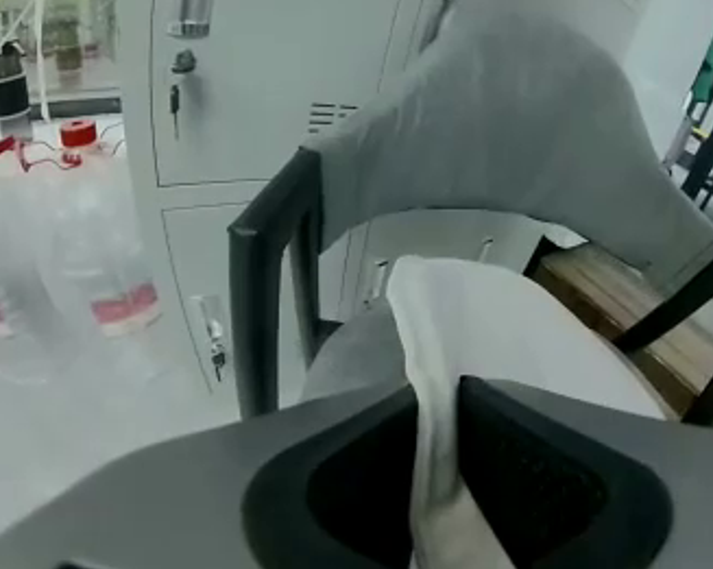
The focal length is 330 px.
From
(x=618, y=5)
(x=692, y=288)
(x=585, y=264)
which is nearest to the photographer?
(x=692, y=288)

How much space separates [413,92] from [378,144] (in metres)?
0.07

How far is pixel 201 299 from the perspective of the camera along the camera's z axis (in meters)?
0.50

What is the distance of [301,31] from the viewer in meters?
0.30

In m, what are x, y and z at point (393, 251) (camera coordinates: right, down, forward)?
(0.068, -0.060, 0.618)

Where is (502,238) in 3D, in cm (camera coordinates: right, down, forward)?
(36.0, -10.8, 76.0)

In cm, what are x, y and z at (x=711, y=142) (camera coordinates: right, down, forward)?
(164.3, -60.9, 87.7)

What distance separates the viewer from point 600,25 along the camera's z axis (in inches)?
15.74

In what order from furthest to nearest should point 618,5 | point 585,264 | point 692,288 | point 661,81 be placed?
point 585,264 → point 661,81 → point 618,5 → point 692,288

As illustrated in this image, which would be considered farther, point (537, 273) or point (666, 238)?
point (537, 273)

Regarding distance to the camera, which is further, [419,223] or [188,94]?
[419,223]

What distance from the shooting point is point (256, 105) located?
342mm

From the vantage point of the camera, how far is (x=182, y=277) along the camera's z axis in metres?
0.46

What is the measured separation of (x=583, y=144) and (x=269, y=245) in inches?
16.38

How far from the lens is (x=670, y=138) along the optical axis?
0.71 meters

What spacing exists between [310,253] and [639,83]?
0.84 m

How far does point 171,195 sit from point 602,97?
0.56 m

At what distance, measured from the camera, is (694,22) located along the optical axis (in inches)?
15.79

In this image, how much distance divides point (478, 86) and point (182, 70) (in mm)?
326

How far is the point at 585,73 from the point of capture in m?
0.30

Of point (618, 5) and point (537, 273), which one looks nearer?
point (618, 5)

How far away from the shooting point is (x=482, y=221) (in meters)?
0.68

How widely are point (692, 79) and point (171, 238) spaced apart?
56.83 inches
